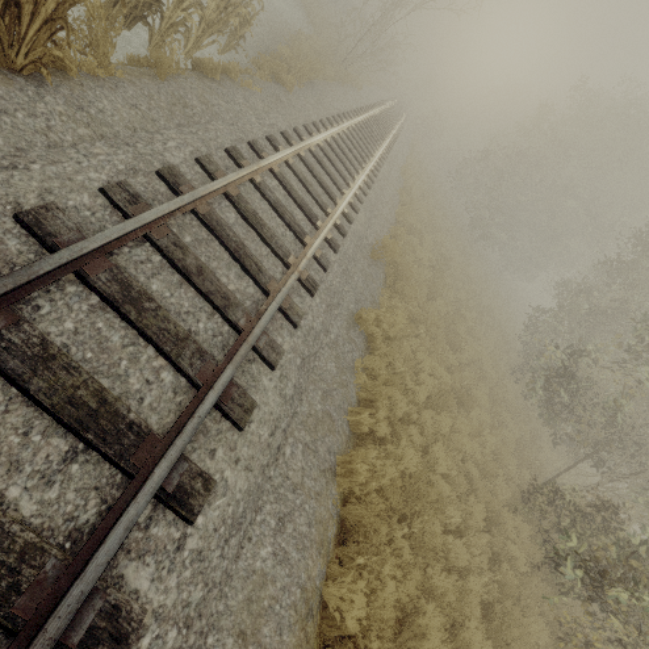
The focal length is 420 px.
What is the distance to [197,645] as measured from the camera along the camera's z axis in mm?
2833

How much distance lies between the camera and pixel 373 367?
291 inches

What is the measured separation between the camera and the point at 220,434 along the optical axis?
3.76 m

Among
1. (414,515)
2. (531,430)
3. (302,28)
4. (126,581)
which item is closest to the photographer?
(126,581)

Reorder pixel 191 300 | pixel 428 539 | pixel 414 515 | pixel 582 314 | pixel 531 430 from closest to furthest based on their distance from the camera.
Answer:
pixel 191 300 < pixel 428 539 < pixel 414 515 < pixel 531 430 < pixel 582 314

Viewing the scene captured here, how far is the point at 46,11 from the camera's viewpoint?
420 cm

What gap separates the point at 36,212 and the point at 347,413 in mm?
4253

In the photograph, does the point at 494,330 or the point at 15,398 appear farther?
the point at 494,330

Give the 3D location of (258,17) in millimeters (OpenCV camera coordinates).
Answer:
(-2492, -11671, 16482)

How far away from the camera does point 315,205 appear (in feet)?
28.6

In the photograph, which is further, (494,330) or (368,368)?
(494,330)

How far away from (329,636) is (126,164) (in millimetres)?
5483

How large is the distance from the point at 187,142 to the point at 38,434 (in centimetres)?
460

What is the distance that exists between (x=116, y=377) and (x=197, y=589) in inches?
64.9

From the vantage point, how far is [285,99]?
37.9 ft

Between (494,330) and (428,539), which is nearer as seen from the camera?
(428,539)

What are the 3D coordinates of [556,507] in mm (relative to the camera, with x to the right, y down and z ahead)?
(5408, 4272, 9470)

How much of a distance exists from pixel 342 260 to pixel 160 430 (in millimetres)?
5676

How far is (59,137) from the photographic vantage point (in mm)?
4342

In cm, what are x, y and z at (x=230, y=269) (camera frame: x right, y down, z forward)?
(-113, -66, 518)

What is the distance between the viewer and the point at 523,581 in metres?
8.01

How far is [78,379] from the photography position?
298 cm

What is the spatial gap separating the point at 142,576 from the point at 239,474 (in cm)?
113
